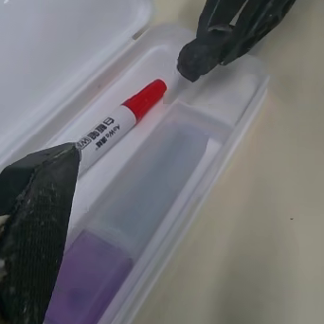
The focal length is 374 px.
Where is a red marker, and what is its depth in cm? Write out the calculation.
Location: (113, 125)
Edge pixels: (109, 115), (125, 133)
Size in pixels = √((125 - 109)² + (133 - 115)²) = 24 px
Actual size ≈ 1.4 cm
Depth = focal length × actual size / size in pixels = 374 × 1.4 / 24 = 21.8 cm
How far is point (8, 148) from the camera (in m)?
0.186
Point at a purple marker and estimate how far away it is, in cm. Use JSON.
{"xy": [123, 243], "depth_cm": 16.6}
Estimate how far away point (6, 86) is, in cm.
18.2
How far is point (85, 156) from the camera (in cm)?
19.0
